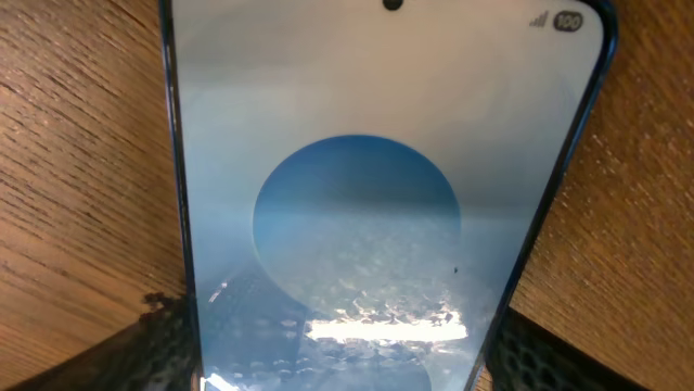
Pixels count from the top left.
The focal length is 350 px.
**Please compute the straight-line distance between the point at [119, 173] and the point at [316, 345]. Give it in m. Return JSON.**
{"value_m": 0.062}

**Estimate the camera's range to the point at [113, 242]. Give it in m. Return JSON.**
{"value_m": 0.088}

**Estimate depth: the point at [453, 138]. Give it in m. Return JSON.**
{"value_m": 0.065}

